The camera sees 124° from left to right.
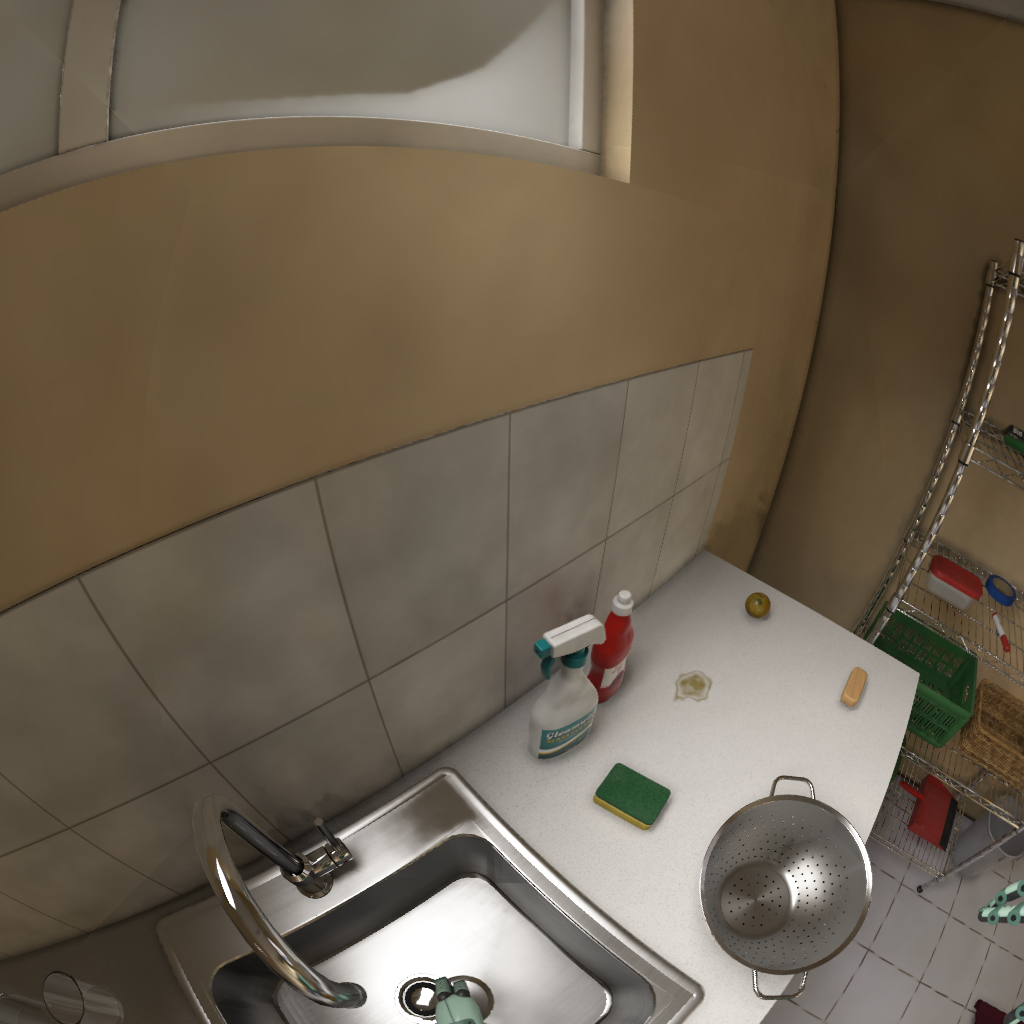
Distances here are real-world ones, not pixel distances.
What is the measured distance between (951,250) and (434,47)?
1353 mm

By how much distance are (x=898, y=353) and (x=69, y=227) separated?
1.609m

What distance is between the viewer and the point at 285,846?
19.35 inches

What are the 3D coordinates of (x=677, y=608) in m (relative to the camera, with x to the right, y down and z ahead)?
(0.343, 0.200, 0.925)

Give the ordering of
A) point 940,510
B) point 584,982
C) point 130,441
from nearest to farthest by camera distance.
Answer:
point 130,441 → point 584,982 → point 940,510

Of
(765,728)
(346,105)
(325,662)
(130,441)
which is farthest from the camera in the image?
(765,728)

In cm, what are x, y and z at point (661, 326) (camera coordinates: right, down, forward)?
(19.8, -24.5, 57.2)

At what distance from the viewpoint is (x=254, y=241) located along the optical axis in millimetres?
233

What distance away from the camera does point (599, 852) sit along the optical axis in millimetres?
518

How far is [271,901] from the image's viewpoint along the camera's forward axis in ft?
1.364

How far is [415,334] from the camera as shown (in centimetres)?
34.8

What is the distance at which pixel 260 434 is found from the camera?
29.6cm

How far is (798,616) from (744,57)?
1087mm

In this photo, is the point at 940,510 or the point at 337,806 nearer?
the point at 337,806

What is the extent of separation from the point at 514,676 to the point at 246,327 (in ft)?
1.976

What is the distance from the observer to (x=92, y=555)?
233mm

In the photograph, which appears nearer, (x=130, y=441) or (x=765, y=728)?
(x=130, y=441)

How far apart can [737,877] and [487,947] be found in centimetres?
38.8

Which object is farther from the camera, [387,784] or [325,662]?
[387,784]

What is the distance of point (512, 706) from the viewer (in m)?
0.731

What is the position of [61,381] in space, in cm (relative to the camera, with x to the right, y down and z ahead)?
(-26.7, -7.7, 18.2)

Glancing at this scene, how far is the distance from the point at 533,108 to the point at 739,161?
1.314 ft

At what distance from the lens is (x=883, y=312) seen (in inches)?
37.98
